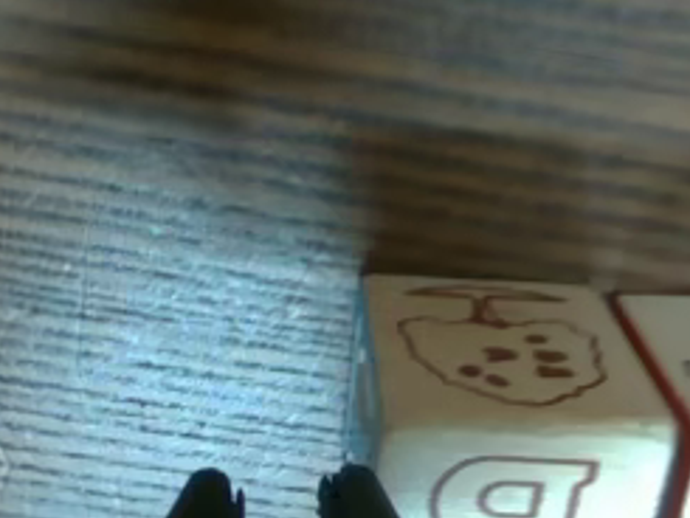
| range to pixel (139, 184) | 11.2 cm |
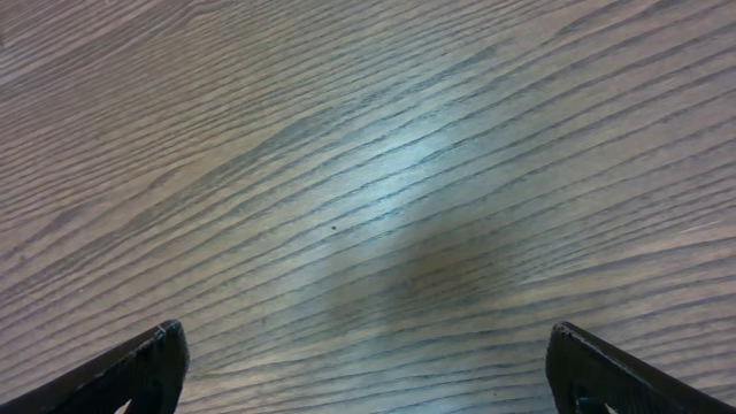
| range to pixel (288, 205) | 20.7 cm |
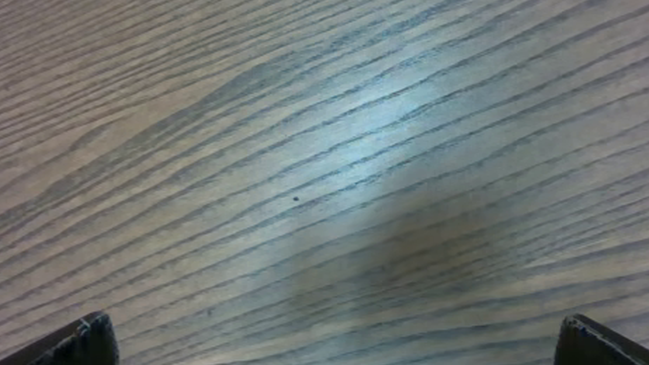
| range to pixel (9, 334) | 22.9 cm |
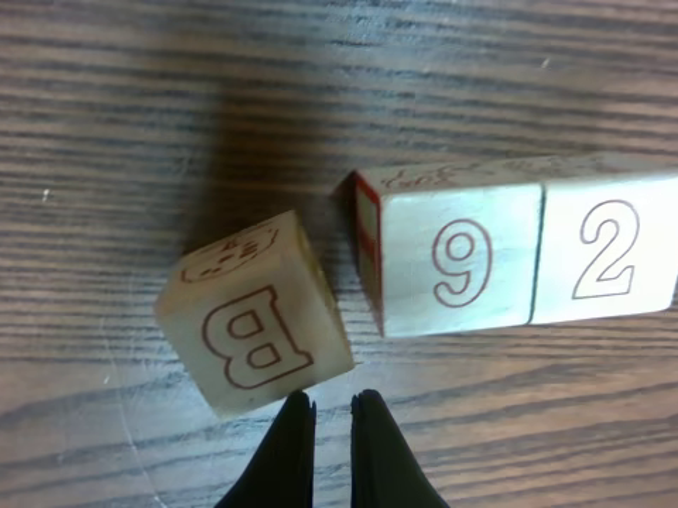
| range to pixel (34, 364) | 11.6 cm |
